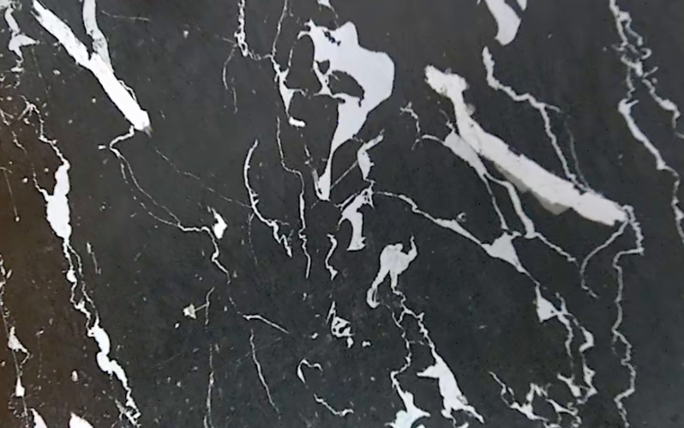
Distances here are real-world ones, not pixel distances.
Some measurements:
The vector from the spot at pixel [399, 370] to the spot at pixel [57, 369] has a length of 13.3 cm.
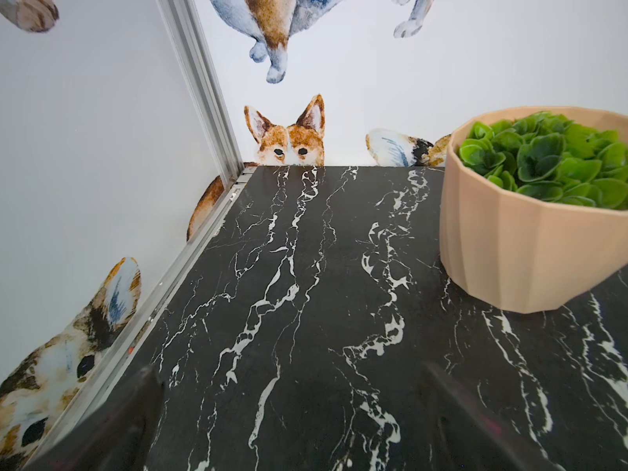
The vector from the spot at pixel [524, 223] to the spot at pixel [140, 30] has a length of 44.9 cm.
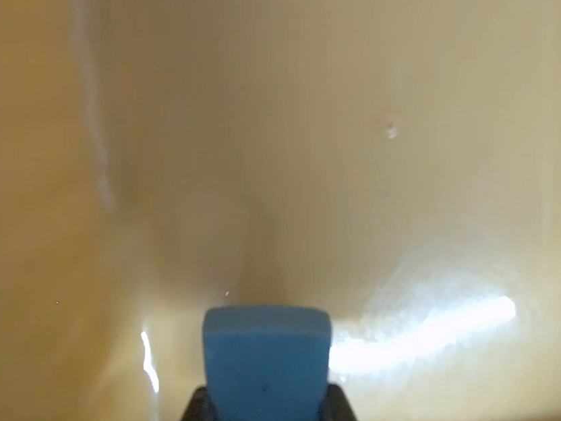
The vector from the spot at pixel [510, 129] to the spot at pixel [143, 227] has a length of 8.6 cm.
